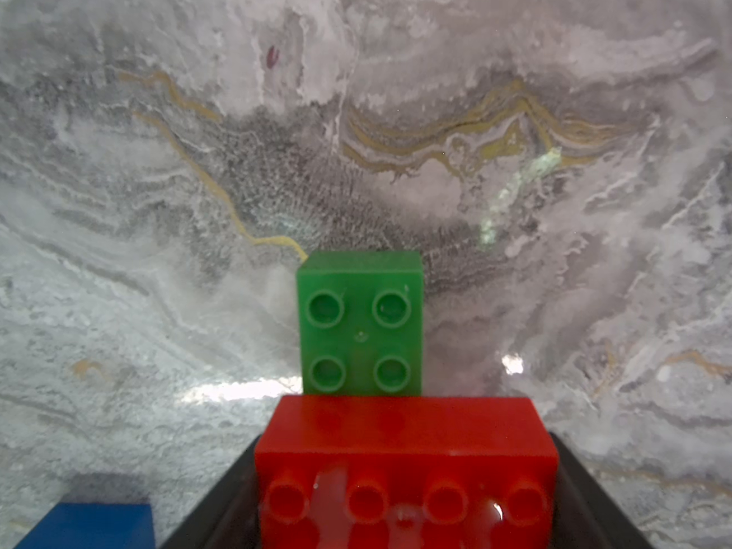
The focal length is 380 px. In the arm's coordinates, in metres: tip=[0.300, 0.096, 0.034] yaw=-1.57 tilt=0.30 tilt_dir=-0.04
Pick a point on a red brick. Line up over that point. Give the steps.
Red brick: at (407, 498)
Going straight down, the gripper lands at: (403, 454)
Offset right in the picture ≈ 0.000 m
Offset up in the picture ≈ 0.004 m
Picture right, in the arm's axes = (cos(yaw), sin(yaw)) = (cos(-1.57), sin(-1.57)) = (0.001, -1.000)
Picture up, in the arm's axes = (-sin(yaw), cos(yaw)) = (1.000, 0.001)
Move = offset right × picture right + offset up × picture up = 0.000 × (0.001, -1.000) + 0.004 × (1.000, 0.001) = (0.004, 0.000) m
Target = tip + move = (0.300, 0.096) + (0.004, 0.000) = (0.304, 0.096) m
Distance to move = √(0.004² + 0.000²) = 0.004 m
Lined up already (within 0.02 m)? 0.004 < 0.02, so yes
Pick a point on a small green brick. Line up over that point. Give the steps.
Small green brick: at (360, 323)
Going straight down, the gripper lands at: (403, 454)
Offset right in the picture ≈ -0.011 m
Offset up in the picture ≈ 0.031 m
Picture right, in the arm's axes = (cos(yaw), sin(yaw)) = (cos(-1.57), sin(-1.57)) = (0.001, -1.000)
Picture up, in the arm's axes = (-sin(yaw), cos(yaw)) = (1.000, 0.001)
Move = offset right × picture right + offset up × picture up = -0.011 × (0.001, -1.000) + 0.031 × (1.000, 0.001) = (0.031, 0.011) m
Target = tip + move = (0.300, 0.096) + (0.031, 0.011) = (0.331, 0.107) m
Distance to move = √(0.031² + 0.011²) = 0.033 m
Lined up already (within 0.02 m)? 0.033 ≥ 0.02, so no
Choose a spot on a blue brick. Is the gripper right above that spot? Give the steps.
Blue brick: at (79, 542)
Going straight down, the gripper lands at: (403, 454)
Offset right in the picture ≈ -0.100 m
Offset up in the picture ≈ -0.041 m
Picture right, in the arm's axes = (cos(yaw), sin(yaw)) = (cos(-1.57), sin(-1.57)) = (0.001, -1.000)
Picture up, in the arm's axes = (-sin(yaw), cos(yaw)) = (1.000, 0.001)
Move = offset right × picture right + offset up × picture up = -0.100 × (0.001, -1.000) + (-0.041) × (1.000, 0.001) = (-0.041, 0.100) m
Target = tip + move = (0.300, 0.096) + (-0.041, 0.100) = (0.259, 0.196) m
Distance to move = √((-0.041)² + 0.100²) = 0.108 m
Lined up (within 0.02 m)? 0.108 ≥ 0.02, so no
